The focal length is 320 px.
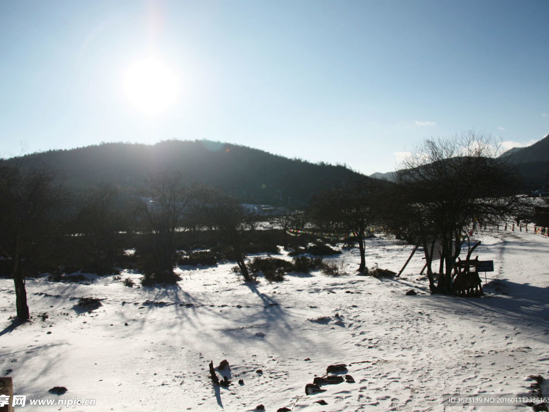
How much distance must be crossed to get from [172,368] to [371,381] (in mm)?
4579

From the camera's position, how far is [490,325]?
9.42 metres

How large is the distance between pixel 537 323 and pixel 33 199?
17747mm

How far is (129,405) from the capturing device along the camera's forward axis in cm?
576

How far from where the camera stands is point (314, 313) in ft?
40.3

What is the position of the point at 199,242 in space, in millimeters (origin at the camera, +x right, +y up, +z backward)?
(-10708, -5141, -45985)

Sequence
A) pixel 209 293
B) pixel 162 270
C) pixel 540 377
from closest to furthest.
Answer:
1. pixel 540 377
2. pixel 209 293
3. pixel 162 270

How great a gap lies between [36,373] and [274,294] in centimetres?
1097

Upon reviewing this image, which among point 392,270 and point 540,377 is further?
point 392,270

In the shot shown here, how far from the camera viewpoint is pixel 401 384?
6.01 metres

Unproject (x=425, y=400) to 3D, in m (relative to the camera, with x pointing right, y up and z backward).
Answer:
(2.46, -3.19, -5.30)

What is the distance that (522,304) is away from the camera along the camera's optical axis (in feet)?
39.5

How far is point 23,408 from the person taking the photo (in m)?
5.60

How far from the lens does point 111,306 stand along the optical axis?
594 inches

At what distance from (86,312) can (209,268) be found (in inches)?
615

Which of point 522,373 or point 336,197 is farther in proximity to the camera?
point 336,197

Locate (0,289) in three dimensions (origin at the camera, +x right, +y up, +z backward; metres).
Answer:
(-15.34, -4.67, -18.20)

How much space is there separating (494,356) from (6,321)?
15.6 metres

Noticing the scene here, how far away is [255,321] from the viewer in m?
11.7

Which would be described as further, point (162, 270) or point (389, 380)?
point (162, 270)

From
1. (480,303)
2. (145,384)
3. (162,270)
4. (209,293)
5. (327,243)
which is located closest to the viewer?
(145,384)

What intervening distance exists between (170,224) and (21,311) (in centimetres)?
1765

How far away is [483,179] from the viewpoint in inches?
515
